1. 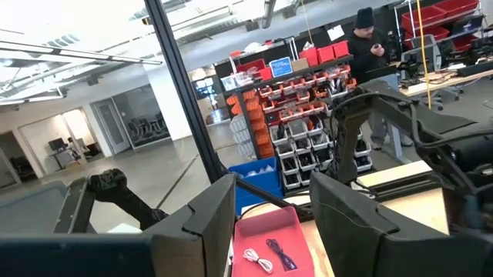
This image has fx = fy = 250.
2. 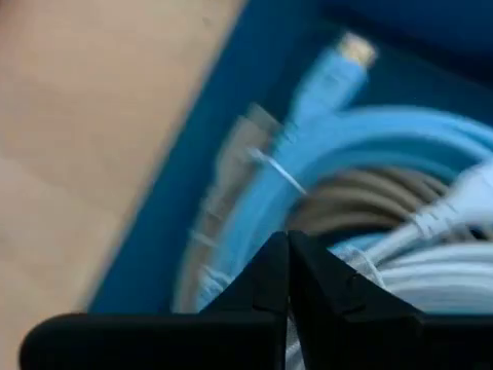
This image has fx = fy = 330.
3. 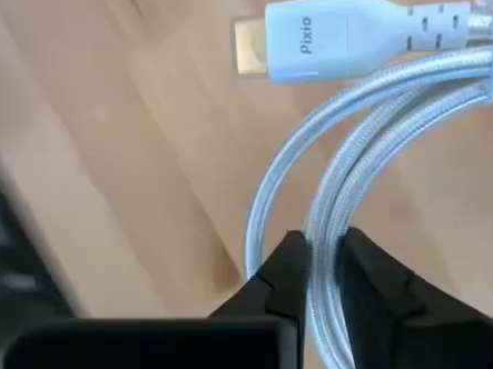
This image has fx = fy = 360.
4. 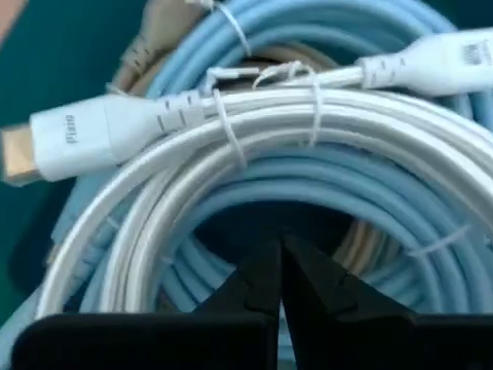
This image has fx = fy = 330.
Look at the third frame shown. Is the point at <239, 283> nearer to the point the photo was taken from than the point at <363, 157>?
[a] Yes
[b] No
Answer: [b]
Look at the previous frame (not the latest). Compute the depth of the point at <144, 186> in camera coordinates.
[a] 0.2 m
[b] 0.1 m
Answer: [a]
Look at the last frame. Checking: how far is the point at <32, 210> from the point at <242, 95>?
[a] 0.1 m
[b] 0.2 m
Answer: [a]
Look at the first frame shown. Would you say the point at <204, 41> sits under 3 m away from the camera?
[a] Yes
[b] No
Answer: [b]
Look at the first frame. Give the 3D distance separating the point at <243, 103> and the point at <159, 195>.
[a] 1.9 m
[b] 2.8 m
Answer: [a]
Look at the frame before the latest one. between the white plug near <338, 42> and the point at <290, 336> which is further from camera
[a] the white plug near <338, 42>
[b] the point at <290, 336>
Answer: [a]
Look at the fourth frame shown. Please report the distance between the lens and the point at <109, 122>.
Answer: 0.1 m
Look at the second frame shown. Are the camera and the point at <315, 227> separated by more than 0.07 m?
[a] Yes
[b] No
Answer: [a]
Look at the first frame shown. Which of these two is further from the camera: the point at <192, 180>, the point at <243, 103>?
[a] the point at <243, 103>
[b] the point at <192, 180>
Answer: [b]
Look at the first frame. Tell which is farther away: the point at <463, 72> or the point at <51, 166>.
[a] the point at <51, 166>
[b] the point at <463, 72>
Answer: [a]
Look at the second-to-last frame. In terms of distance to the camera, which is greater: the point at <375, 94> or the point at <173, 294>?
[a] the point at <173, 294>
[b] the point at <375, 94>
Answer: [a]
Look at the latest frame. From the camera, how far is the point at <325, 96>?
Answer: 0.1 m
